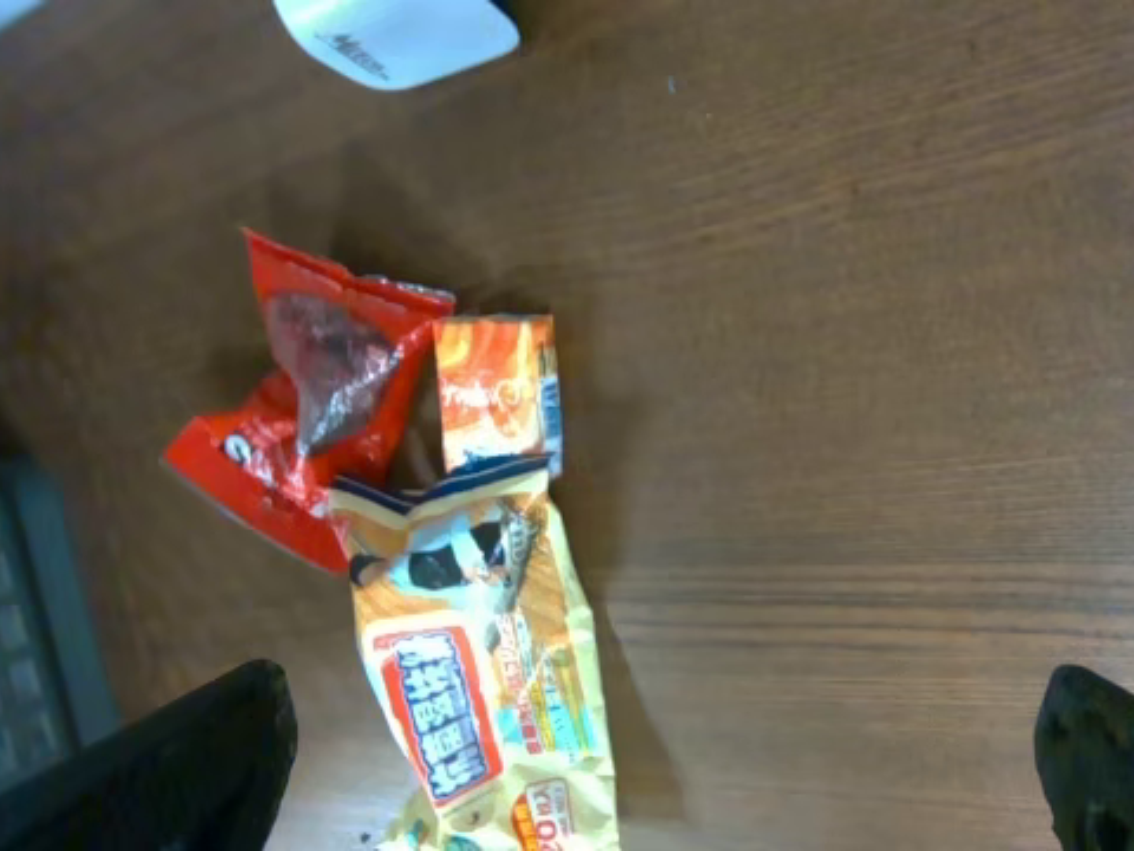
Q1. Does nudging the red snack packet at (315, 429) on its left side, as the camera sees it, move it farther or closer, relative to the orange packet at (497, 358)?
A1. closer

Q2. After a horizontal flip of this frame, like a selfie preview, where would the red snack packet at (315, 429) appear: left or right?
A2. right

